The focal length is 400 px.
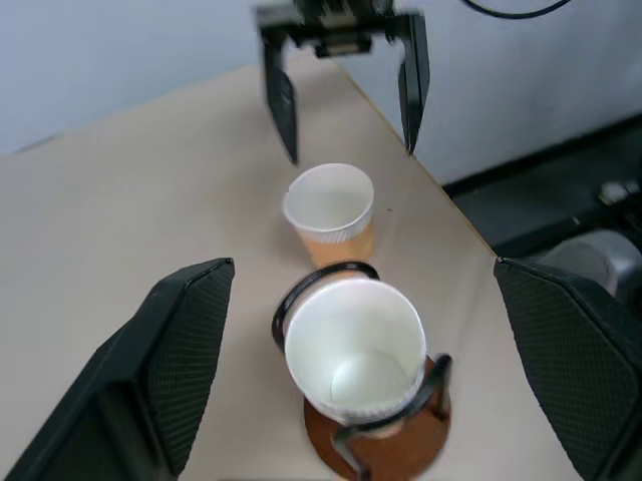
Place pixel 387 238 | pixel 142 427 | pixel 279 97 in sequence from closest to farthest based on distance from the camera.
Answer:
pixel 142 427 < pixel 279 97 < pixel 387 238

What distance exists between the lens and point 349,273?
9.23 inches

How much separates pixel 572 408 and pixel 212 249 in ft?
1.172

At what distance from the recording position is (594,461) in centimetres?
6.7

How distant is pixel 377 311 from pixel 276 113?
5.13 inches

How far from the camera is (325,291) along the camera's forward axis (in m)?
0.224

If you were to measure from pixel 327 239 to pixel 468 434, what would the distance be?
6.43 inches

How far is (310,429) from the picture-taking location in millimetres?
267

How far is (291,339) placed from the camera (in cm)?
21.3

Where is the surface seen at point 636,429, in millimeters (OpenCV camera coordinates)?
(48, 29, 59)

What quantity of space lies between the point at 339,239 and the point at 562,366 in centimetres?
22.3

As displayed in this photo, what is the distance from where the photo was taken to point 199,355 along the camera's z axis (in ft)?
0.261

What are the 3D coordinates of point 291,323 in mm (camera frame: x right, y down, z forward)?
(-17, 45, 216)

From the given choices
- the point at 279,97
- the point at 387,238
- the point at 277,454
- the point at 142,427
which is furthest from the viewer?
the point at 387,238

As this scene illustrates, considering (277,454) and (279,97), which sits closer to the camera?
(279,97)

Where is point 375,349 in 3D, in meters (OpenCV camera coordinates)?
(0.040, 0.081, 0.294)

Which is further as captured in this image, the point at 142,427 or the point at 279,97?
the point at 279,97

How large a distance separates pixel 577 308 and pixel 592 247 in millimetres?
430

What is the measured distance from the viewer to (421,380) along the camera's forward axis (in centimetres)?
19.4

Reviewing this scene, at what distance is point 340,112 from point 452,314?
29.2 cm

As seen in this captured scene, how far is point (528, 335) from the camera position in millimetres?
87

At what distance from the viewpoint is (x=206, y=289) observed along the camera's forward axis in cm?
8.5

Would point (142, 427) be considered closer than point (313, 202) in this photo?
Yes
